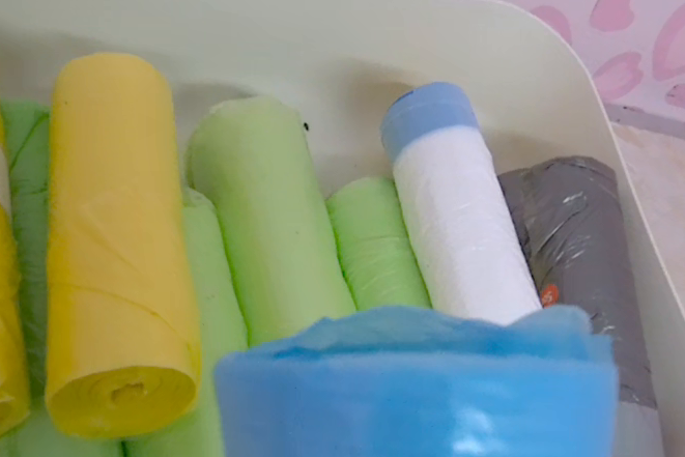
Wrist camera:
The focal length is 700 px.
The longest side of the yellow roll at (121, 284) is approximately 133 mm.
